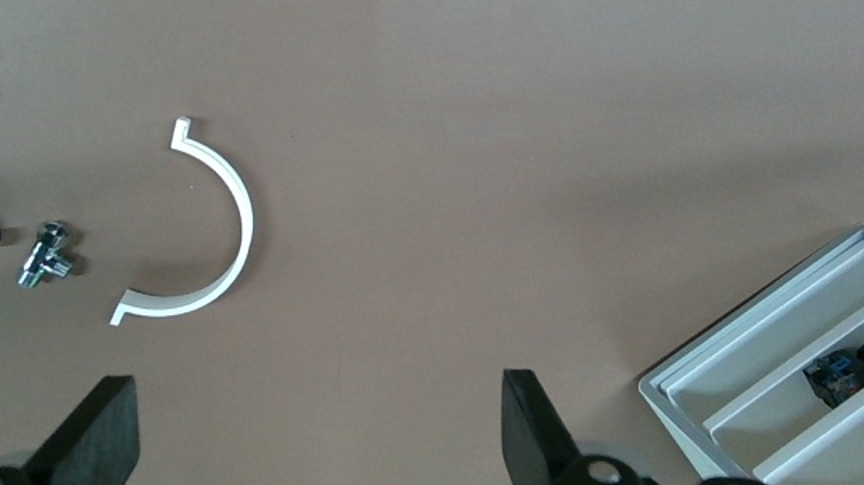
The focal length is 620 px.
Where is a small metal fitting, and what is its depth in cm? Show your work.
Location: (45, 261)
Edges: (32, 250), (70, 269)
Span in the image = √((70 − 32)² + (269 − 250)²) = 42 px
True span ≈ 3.6 cm
Depth = focal length × true span ÷ span in the image = 620 × 3.6 ÷ 42 = 53.1 cm
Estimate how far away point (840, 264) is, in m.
0.59
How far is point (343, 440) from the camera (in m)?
0.61
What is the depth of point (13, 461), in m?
0.58
